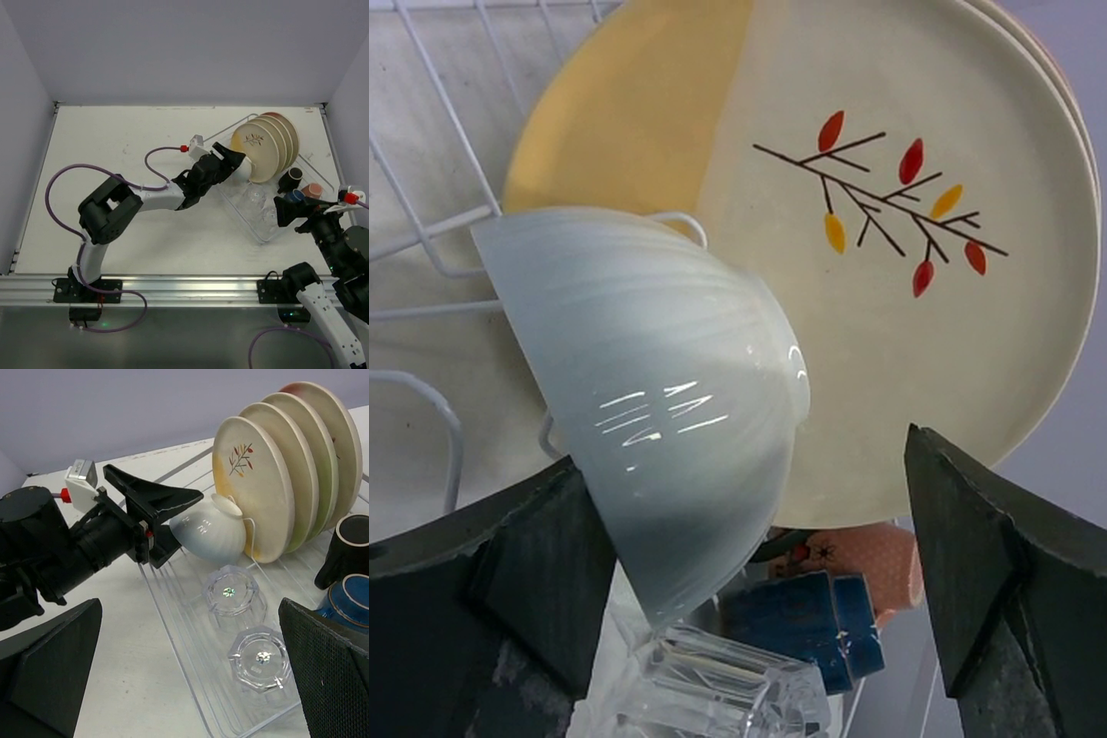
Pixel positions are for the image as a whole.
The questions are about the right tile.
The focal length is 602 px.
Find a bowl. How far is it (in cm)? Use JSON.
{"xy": [658, 400], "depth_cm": 11.7}
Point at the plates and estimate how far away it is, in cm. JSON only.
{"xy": [912, 231], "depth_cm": 19.7}
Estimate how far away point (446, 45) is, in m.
0.208
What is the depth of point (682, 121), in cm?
18.3
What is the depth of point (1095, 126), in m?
0.534
